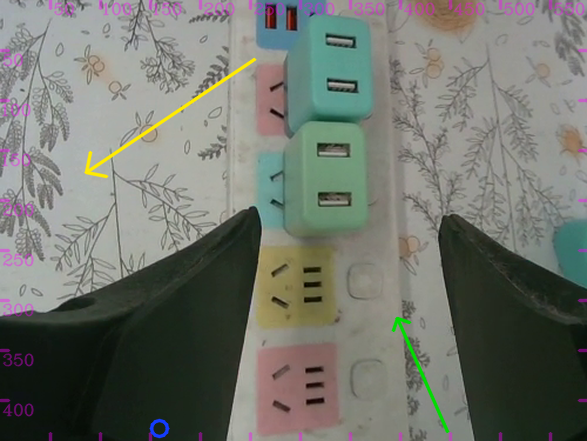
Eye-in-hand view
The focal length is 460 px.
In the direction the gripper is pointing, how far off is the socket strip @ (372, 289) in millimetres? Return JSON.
{"result_mm": 9}
